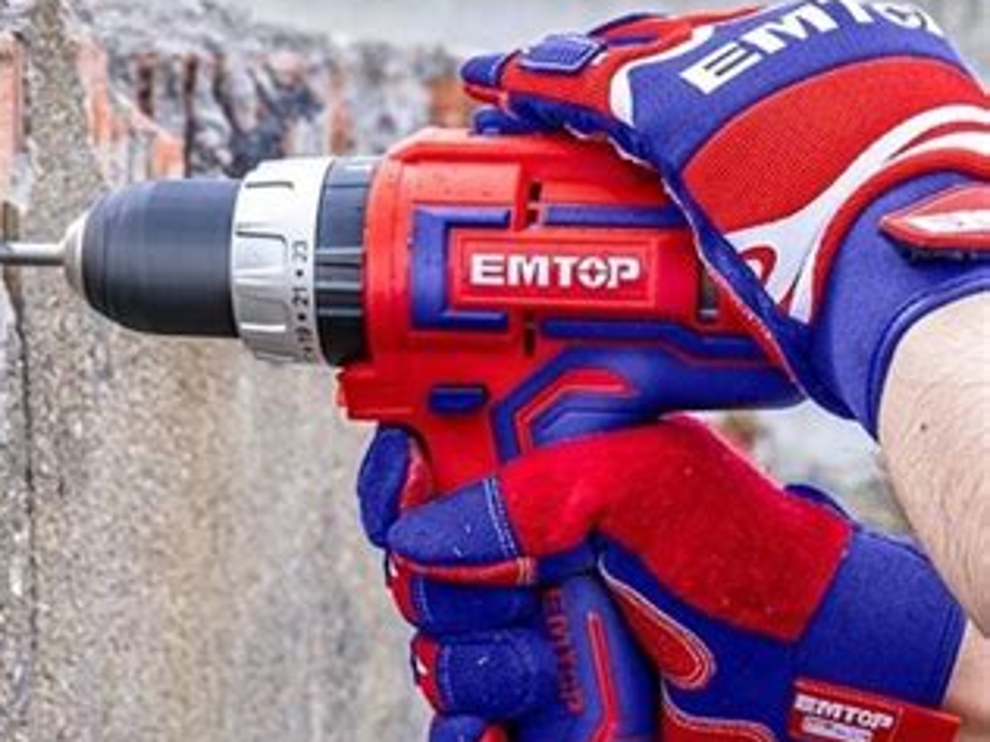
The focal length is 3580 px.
As far as I can tell, the glove cuff at <875, 680> is 843 mm from the camera.
The z-distance from the camera to the cordless drill at <484, 383> is 802 mm.
The distance between the lens and the work glove at <693, 599> is 828 mm.
